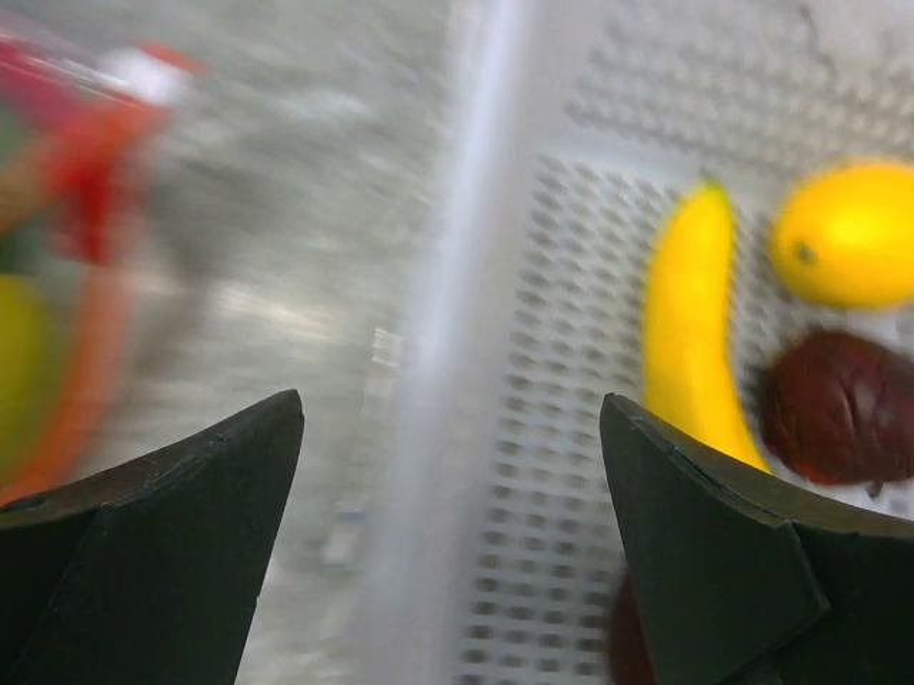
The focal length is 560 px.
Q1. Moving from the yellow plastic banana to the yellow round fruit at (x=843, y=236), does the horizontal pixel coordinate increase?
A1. yes

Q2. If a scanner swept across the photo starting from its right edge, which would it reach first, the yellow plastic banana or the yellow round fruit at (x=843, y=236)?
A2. the yellow round fruit

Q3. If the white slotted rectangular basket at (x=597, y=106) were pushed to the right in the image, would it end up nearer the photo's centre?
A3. no

